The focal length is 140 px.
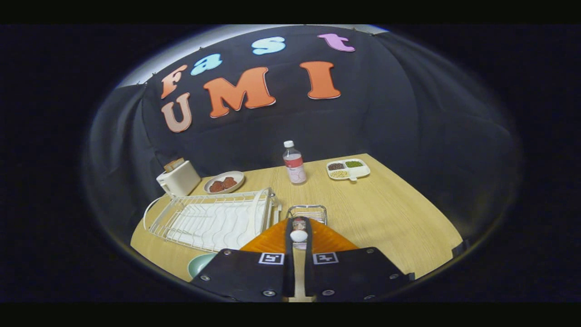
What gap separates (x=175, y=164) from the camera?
1.692 ft

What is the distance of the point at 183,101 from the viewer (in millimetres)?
556

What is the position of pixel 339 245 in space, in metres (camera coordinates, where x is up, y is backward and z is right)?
(-0.052, -0.090, 0.034)

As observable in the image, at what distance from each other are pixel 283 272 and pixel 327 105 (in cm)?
69.2

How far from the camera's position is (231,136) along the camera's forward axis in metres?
0.670

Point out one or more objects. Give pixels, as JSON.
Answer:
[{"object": "rack", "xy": [214, 218]}, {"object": "basket", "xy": [307, 211]}, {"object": "plate", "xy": [199, 264]}, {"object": "spoon", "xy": [298, 235]}]

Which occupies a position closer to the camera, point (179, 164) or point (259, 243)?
point (259, 243)

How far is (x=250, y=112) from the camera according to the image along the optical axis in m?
0.622

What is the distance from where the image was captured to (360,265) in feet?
0.201

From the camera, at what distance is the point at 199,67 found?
0.480 meters

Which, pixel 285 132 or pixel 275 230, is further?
pixel 285 132

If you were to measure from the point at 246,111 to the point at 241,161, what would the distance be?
26.2 cm

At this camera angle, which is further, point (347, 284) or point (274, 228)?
point (274, 228)

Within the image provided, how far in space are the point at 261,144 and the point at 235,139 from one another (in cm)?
14.1

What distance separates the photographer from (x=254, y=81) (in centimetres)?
55.4

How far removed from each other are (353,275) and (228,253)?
7.4 centimetres

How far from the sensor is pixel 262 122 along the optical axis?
0.647 meters

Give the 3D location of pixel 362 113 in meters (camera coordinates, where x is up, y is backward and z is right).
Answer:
(0.306, -0.629, 0.364)
